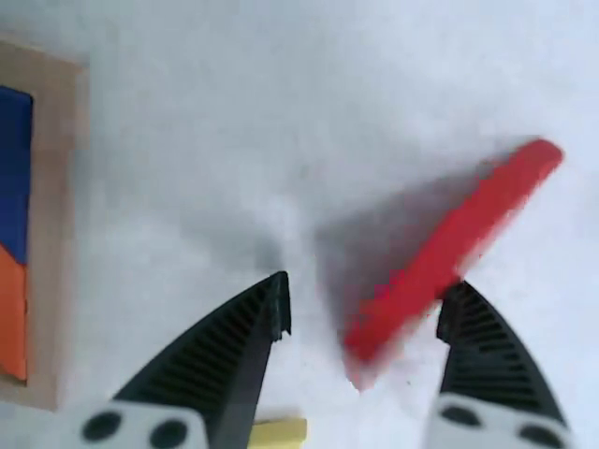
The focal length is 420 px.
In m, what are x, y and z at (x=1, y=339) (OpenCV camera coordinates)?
(-0.091, 0.034, 0.124)

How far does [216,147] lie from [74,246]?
1.99 inches

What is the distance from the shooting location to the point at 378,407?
13.8 cm

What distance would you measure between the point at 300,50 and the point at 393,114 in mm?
23

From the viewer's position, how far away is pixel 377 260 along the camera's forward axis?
110 millimetres

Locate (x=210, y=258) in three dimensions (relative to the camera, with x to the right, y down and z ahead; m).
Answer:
(-0.026, 0.009, 0.112)

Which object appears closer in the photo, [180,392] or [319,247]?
[180,392]

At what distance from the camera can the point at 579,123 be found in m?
0.09

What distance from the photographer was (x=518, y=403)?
3.04 inches

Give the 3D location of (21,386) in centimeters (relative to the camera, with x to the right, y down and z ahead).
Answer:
(-9.2, 5.2, 13.4)

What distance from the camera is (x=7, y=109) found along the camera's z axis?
3.56 inches

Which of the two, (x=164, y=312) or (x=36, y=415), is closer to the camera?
(x=164, y=312)

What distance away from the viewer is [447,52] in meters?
0.08

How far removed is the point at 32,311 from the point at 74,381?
37 mm

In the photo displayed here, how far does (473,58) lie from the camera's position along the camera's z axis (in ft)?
0.28

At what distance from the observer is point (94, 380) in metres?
0.14

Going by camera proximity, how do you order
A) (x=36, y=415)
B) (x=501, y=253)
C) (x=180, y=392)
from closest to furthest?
1. (x=180, y=392)
2. (x=501, y=253)
3. (x=36, y=415)

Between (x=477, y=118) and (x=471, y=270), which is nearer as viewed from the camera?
(x=477, y=118)

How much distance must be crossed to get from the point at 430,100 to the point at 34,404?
0.505ft

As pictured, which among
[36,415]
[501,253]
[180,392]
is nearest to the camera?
[180,392]

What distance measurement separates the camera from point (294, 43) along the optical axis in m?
0.09

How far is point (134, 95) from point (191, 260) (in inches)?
1.71

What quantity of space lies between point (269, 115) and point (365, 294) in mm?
54
